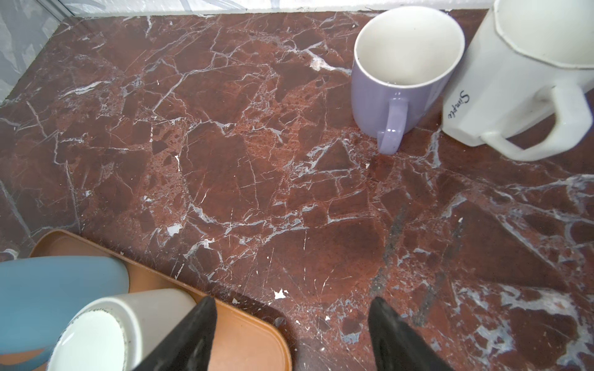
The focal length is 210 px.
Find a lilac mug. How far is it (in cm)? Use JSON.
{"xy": [409, 44], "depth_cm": 21.4}
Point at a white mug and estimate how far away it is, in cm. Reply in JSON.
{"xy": [522, 76], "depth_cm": 13.8}
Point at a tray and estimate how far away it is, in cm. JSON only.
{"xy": [248, 344], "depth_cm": 20.7}
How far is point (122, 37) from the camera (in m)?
0.44
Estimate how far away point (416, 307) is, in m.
0.19
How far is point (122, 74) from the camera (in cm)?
39.8
